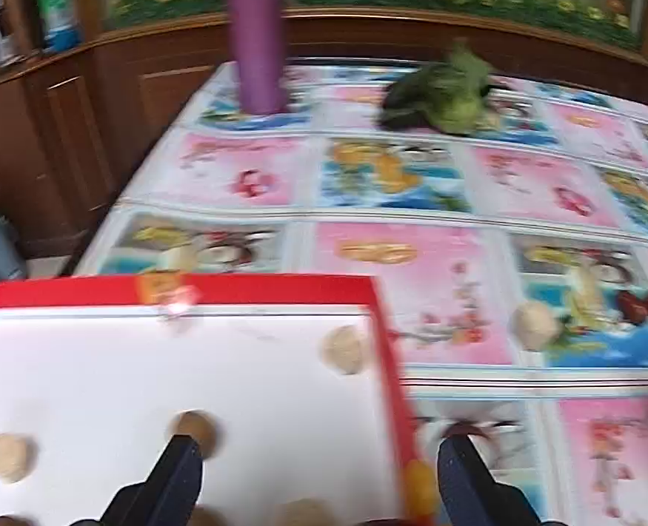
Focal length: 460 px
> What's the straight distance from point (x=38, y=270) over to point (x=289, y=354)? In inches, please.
roughly 61.9 inches
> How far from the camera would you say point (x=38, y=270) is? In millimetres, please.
Point (x=38, y=270) sits about 1438 millimetres away.
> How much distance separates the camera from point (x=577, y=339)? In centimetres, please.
I'd say 25.7 centimetres.
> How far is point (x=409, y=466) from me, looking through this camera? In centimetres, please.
The depth is 17.8 centimetres.
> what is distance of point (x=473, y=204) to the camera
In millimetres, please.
The depth is 365 millimetres.
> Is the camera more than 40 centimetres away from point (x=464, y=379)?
No.
